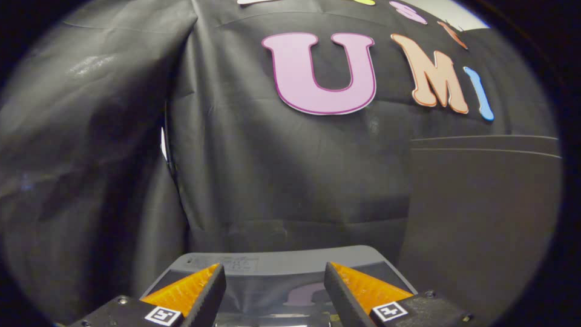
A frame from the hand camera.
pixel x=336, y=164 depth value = 45 centimetres.
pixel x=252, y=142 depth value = 45 centimetres.
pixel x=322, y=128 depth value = 45 centimetres.
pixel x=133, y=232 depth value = 29 centimetres.
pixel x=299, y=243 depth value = 47 centimetres.
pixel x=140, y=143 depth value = 34 centimetres.
